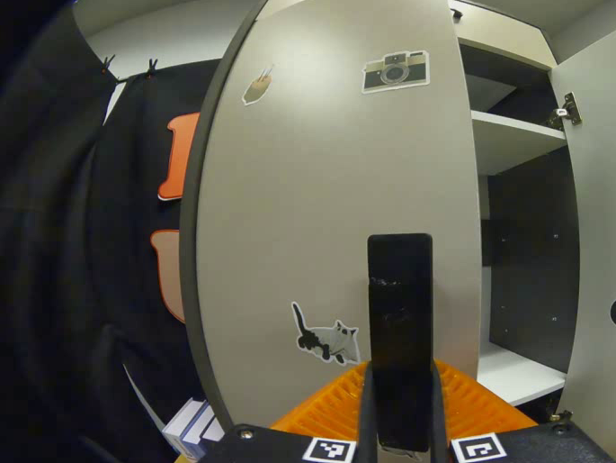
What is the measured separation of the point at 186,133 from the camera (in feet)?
1.16

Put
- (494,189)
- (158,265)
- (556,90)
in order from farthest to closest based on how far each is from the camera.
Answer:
(158,265) → (494,189) → (556,90)

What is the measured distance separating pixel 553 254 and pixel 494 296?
114 millimetres

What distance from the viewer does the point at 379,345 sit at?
10.7 cm

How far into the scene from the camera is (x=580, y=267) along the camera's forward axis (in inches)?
4.97

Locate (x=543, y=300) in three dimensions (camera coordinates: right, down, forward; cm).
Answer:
(18.6, 6.9, 17.0)

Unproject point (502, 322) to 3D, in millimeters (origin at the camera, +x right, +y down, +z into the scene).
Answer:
(193, 112, 234)

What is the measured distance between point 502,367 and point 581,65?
0.29 metres

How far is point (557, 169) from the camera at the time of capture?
15.0 centimetres

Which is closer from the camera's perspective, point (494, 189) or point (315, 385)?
point (315, 385)

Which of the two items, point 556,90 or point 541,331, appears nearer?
point 556,90

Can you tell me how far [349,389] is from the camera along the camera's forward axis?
0.341 ft

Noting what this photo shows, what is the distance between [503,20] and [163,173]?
429mm

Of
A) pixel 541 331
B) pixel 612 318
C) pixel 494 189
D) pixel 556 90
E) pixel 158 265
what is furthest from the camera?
pixel 158 265

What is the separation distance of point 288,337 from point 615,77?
27.6cm

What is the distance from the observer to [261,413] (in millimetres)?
162

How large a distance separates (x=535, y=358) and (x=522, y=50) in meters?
0.30

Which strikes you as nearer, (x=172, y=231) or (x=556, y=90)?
(x=556, y=90)

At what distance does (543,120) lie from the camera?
0.16 meters

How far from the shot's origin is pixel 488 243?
0.876ft

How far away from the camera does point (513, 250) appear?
8.72 inches

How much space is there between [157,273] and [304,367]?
0.931ft

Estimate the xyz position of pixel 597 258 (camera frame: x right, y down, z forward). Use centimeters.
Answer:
(17.6, 2.3, 11.0)
